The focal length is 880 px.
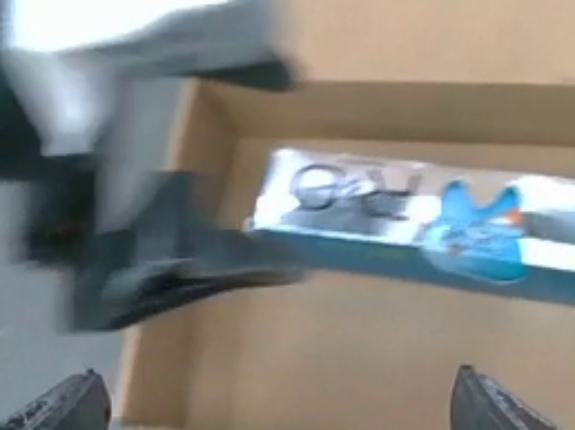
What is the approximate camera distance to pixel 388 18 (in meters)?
0.422

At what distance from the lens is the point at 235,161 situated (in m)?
0.499

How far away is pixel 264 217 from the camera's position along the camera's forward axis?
0.430 m

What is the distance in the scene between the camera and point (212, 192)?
0.483m

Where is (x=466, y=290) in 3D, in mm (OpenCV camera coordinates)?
(90, 38, 435)

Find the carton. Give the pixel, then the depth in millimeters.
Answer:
[466, 226], 403 millimeters

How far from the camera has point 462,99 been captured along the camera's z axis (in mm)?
428

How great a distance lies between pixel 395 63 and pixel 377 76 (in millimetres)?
11

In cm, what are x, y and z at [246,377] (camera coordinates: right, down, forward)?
(-2.1, 8.4, 44.5)

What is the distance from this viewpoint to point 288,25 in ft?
1.430

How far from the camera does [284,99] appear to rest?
0.457 m

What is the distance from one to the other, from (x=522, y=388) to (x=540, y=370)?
0.48 inches

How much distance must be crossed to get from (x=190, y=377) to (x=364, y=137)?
16.0cm

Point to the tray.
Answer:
[453, 359]

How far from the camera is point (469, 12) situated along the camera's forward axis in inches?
16.15
